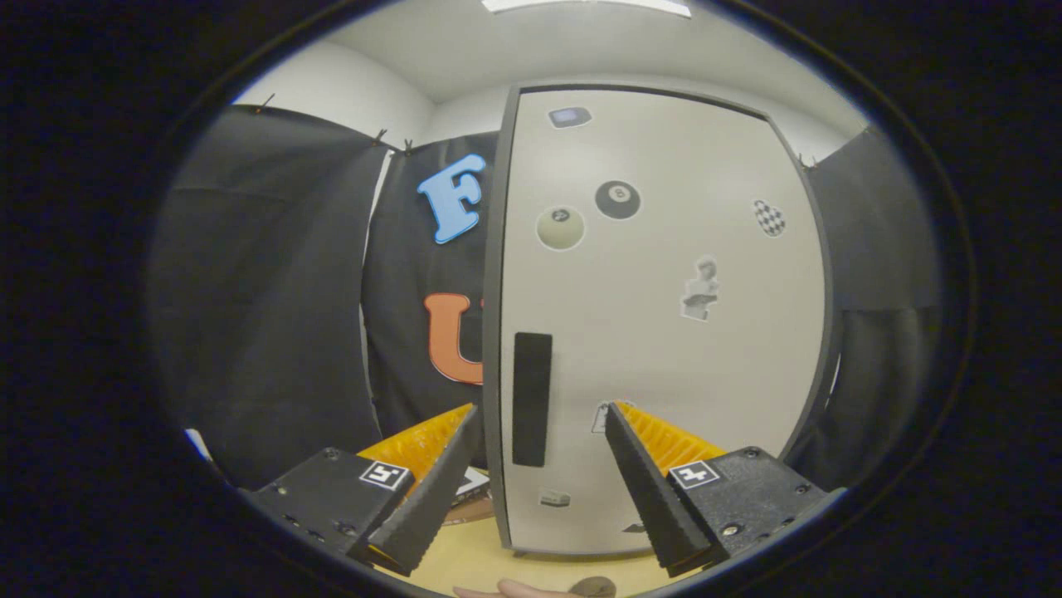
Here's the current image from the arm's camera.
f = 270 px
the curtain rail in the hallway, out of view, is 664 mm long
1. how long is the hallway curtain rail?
664 mm
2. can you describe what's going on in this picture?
a two-fingered gripper is reaching toward a tall, pale panel with a dark frame and several stickers on it. black curtains hang around the room, with big colourful letters on them to the left. a bit of someone's hand shows at the bottom edge, over a yellowish surface.
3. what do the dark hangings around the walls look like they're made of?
black fabric
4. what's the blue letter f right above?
an orange letter
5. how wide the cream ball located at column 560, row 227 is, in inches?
1.8
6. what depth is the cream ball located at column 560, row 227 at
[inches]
9.5
